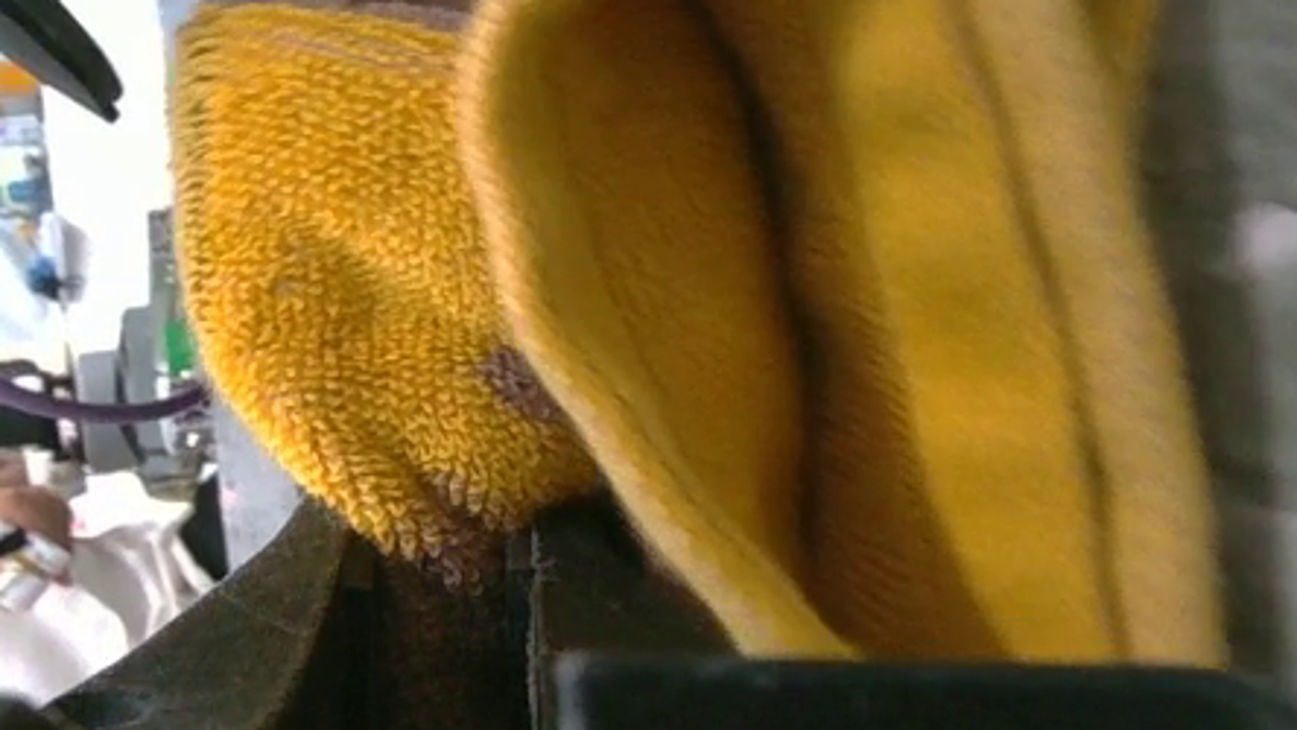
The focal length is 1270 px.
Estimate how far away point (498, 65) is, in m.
0.10
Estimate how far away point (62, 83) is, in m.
0.17
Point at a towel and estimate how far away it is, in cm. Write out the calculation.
Position in the image: (661, 229)
Edges: (228, 400), (1138, 187)
Span in pixels = √((1138 - 228)² + (400 - 187)²) = 935 px
Actual span ≈ 7.4 cm
Depth = focal length · actual span / span in pixels = 1270 · 7.4 / 935 = 10.1 cm
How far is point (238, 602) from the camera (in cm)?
9.4
